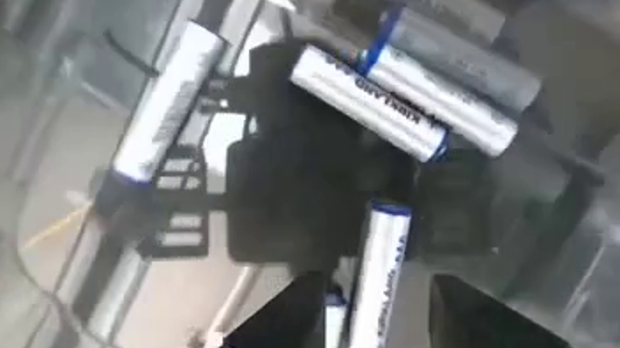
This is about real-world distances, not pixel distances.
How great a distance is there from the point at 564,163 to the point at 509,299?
40 mm

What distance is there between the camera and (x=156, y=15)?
0.142 meters

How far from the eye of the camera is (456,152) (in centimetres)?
15.0

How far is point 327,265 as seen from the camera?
6.03 inches

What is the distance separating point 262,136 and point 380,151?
31 millimetres

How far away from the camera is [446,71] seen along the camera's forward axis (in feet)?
0.472

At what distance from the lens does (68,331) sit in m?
0.154

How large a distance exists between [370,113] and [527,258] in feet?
0.200

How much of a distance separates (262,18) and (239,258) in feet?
0.202

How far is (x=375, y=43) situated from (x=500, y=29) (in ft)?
0.107

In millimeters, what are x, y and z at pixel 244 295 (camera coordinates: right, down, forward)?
(-17, 33, 153)

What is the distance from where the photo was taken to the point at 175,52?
13.9 cm

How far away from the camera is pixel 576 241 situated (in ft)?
0.509

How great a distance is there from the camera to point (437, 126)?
14.0cm

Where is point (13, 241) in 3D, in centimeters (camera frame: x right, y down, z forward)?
(-7.7, 1.8, 15.0)

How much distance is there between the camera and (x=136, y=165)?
0.462 feet

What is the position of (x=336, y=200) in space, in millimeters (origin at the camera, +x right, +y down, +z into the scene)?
(7, 7, 151)
